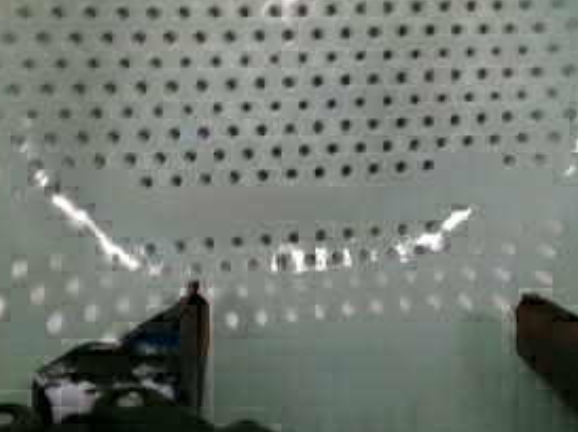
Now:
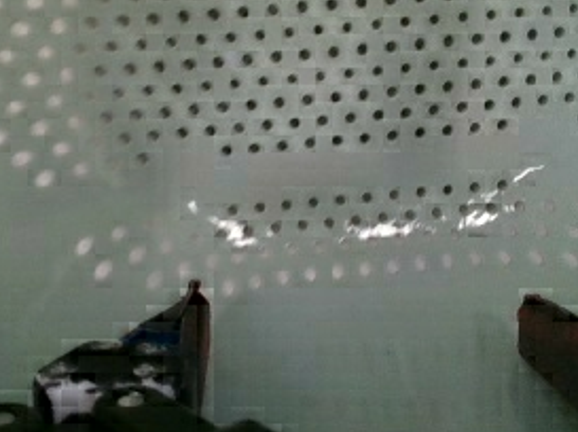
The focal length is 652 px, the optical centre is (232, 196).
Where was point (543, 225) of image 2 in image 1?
out of view
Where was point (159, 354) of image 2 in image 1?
on the gripper
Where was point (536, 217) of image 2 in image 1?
out of view
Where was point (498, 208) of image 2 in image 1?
out of view
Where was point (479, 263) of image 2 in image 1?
out of view
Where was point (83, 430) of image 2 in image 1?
on the gripper
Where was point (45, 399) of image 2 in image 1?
on the gripper
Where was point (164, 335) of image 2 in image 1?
on the gripper
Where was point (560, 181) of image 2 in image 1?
out of view
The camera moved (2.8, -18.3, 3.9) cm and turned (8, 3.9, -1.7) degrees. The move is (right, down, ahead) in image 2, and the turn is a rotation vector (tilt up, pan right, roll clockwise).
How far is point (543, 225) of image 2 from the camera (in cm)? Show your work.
In image 1: out of view, so can't triangulate
Estimated depth ≈ 18.0 cm
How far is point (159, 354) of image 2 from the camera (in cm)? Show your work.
In image 1: it moves with the camera, so can't triangulate
Estimated depth ≈ 12.2 cm
